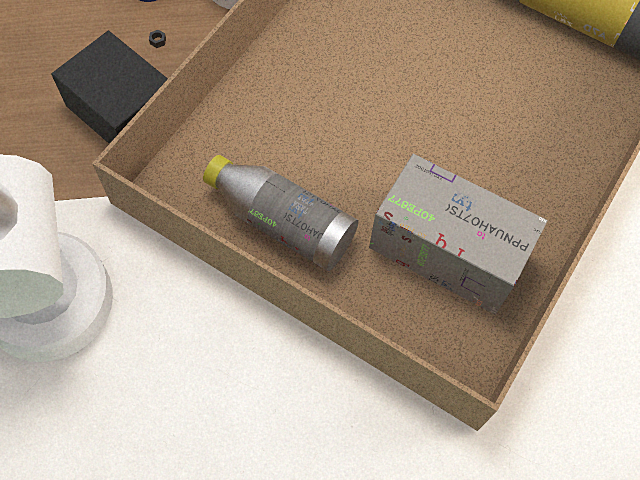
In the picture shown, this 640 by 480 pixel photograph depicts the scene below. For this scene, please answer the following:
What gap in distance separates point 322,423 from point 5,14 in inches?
21.95

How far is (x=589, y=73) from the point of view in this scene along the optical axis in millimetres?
834

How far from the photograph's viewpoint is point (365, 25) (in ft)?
2.805

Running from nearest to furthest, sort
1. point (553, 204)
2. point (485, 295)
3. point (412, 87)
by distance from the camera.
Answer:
point (485, 295) → point (553, 204) → point (412, 87)

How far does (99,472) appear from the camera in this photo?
0.653m

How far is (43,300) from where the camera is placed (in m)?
0.597

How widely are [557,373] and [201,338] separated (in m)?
0.317

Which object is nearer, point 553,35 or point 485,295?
point 485,295

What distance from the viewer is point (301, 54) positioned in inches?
32.94

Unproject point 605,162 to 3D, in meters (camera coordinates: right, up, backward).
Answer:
(0.285, 0.077, -0.788)

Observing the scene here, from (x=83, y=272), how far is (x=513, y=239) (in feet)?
1.225

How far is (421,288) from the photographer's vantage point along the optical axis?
0.726 metres

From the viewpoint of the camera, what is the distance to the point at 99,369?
690 mm

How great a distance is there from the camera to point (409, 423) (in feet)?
2.216

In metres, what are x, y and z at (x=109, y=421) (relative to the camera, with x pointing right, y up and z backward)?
(-0.179, -0.154, -0.671)

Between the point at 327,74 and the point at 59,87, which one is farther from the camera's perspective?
the point at 327,74

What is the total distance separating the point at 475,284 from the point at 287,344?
0.174 metres
